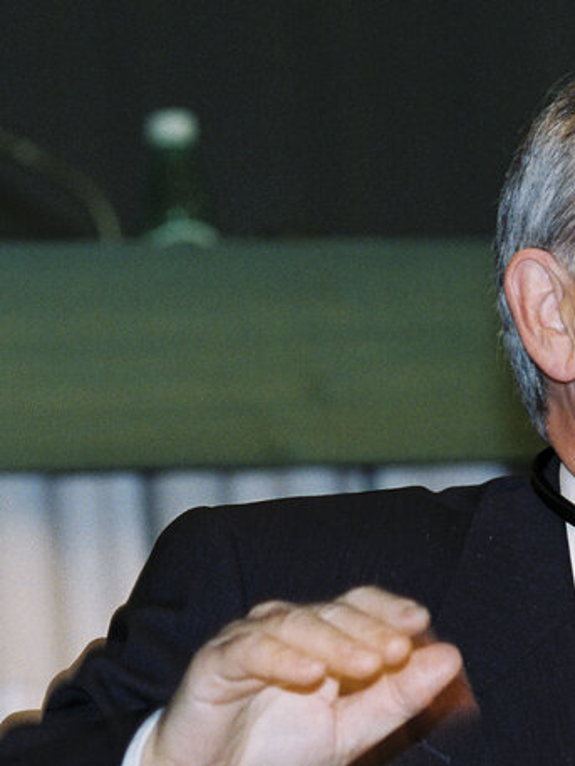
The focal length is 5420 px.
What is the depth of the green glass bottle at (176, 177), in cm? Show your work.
Edge pixels: (180, 107), (182, 246)
Real size: about 8.6 cm
Size in the image = sqrt((182 - 180)^2 + (246 - 107)^2) = 139 px
Distance = focal length * real size / size in the image = 5420 * 8.6 / 139 = 335.3 cm
